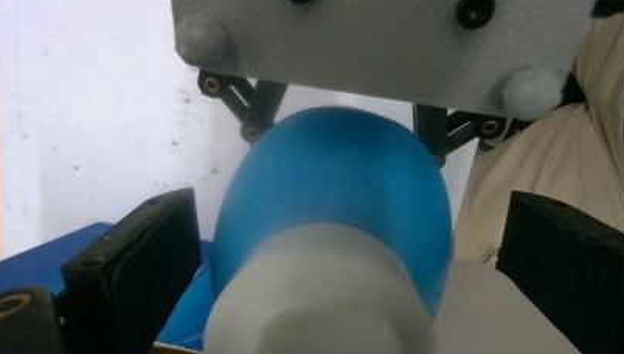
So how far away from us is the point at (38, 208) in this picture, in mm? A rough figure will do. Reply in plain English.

The scene depth at the point at (38, 208) is 381 mm.

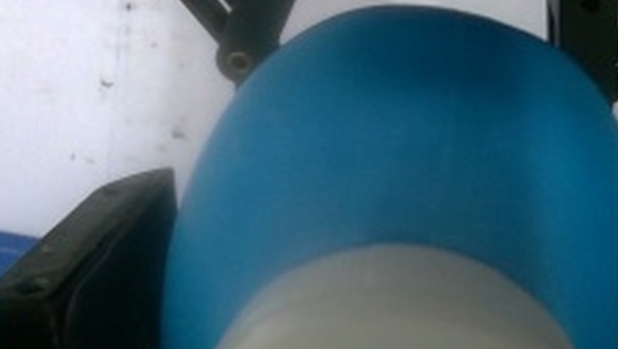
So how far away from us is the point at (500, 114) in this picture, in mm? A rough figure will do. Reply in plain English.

The scene depth at the point at (500, 114) is 73 mm.

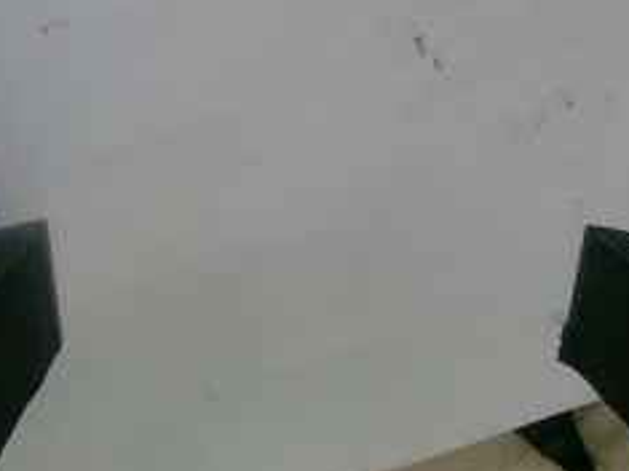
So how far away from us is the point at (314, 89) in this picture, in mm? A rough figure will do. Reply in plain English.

The scene depth at the point at (314, 89) is 223 mm.

